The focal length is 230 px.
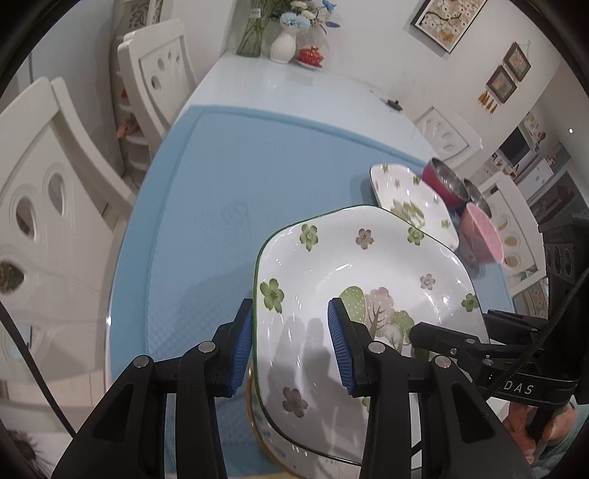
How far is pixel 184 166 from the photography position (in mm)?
249

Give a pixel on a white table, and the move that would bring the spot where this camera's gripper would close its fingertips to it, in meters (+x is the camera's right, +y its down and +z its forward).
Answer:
(295, 88), offset (0.009, -0.461, 0.377)

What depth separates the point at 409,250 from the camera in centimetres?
18.2

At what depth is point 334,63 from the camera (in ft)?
2.367

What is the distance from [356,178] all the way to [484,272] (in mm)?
354

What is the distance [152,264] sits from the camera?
18.2 cm

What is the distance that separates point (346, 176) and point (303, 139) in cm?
9.7

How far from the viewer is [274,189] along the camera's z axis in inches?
10.80

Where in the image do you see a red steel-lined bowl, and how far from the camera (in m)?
(442, 181), 0.348 m

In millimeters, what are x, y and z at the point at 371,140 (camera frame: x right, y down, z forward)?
(174, -233, 437)

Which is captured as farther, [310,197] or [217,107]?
[217,107]

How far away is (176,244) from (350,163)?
0.298 meters

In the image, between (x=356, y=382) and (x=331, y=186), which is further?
(x=331, y=186)

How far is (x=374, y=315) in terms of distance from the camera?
0.160m

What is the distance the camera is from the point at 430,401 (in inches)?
2.12

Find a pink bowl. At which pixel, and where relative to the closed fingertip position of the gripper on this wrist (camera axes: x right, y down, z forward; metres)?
(482, 236), offset (0.317, -0.052, 0.147)

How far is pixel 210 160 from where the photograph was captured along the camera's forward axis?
26.6cm

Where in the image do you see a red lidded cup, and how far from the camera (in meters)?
(311, 57), 0.635 meters

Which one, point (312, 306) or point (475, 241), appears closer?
point (312, 306)

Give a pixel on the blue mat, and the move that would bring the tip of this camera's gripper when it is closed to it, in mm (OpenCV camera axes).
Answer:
(239, 192), offset (-60, -99, 125)

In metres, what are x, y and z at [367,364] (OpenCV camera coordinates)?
(0.028, 0.043, 0.073)

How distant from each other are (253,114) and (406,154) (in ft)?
1.208
